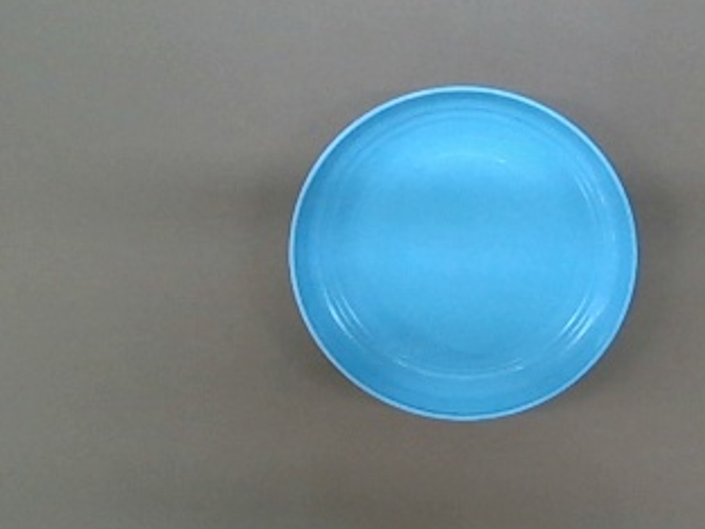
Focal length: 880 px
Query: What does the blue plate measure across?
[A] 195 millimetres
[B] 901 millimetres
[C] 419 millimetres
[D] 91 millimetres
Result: [A]
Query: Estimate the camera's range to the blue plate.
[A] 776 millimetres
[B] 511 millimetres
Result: [B]
